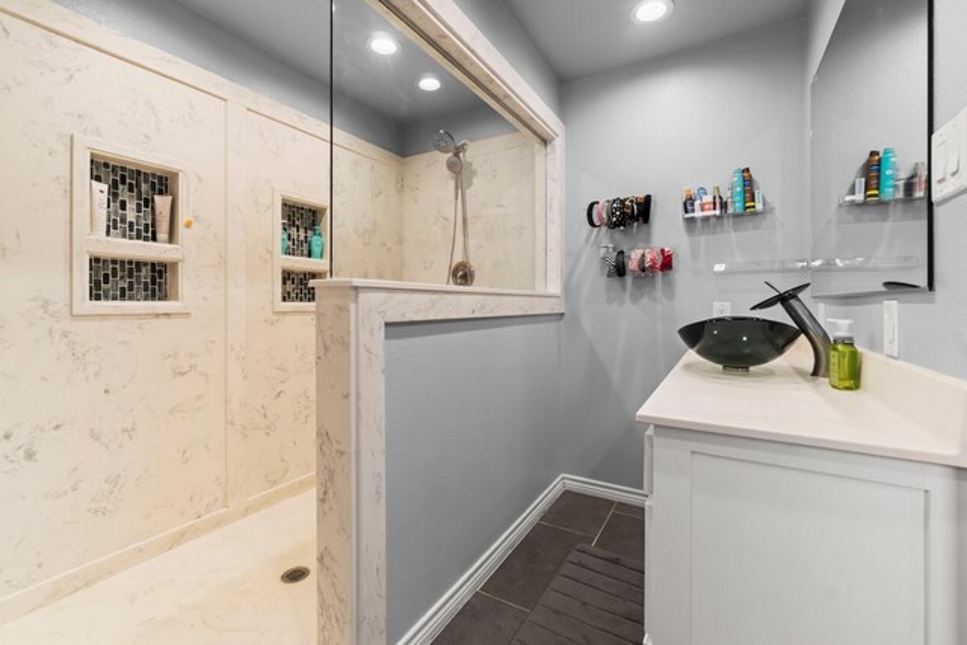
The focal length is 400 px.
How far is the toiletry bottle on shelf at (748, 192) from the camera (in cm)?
202.0
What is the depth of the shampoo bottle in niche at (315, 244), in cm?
257.6
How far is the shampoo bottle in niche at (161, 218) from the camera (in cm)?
196.1
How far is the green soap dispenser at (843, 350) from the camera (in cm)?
113.5
